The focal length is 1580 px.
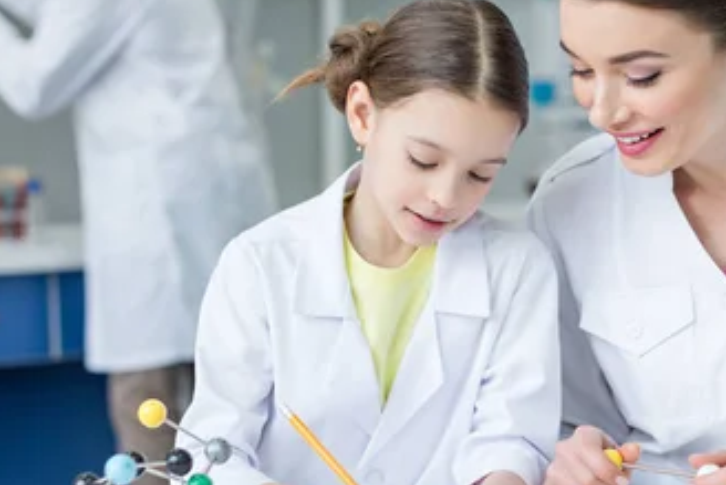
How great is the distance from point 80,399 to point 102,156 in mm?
881

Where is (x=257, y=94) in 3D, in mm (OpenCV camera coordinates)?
(-269, -381, 4072)

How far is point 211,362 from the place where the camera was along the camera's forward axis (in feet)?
5.00

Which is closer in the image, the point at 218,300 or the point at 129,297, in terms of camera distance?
the point at 218,300

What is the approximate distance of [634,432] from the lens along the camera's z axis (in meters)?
1.65

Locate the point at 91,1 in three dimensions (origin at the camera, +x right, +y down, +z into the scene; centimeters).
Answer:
(-53, -47, 310)

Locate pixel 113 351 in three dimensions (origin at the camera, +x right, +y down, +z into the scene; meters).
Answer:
(-0.49, 0.21, 3.16)

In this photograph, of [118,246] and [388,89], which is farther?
[118,246]

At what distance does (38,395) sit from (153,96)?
0.98m

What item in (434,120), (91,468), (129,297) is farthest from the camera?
(91,468)

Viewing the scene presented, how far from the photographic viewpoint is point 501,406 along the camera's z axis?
5.03 ft

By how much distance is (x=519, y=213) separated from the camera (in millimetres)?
4034

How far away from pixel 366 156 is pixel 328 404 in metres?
0.26

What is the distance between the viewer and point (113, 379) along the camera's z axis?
321 cm

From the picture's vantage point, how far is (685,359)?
157 centimetres

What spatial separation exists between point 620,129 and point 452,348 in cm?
29

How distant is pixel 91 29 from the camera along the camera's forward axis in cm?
311

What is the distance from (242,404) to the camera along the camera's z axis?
4.98ft

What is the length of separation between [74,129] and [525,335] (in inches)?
102

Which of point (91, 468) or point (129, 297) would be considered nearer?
point (129, 297)

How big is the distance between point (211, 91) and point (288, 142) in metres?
1.07

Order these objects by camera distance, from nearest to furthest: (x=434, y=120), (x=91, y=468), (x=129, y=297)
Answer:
(x=434, y=120) < (x=129, y=297) < (x=91, y=468)

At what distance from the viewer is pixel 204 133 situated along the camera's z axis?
10.6ft
